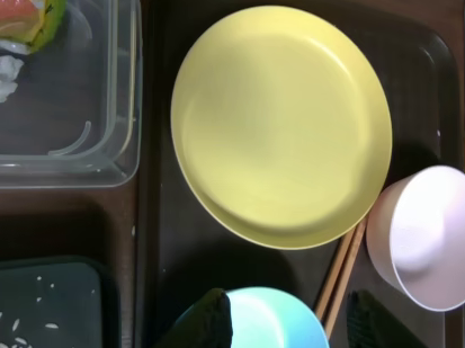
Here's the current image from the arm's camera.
How far are the pincers' tips from the black tray at (195,258)?
A: 0.176 meters
B: 0.089 meters
Answer:
A
How far in front of the tool tip does the yellow plate at (282,122) sit along the gripper's axis, ignoring sideways offset?
A: 0.112 meters
B: 0.211 meters
Answer:
B
How far do I need to slide sideways to line up with the yellow plate at (282,122)?
Answer:
left 0.003 meters
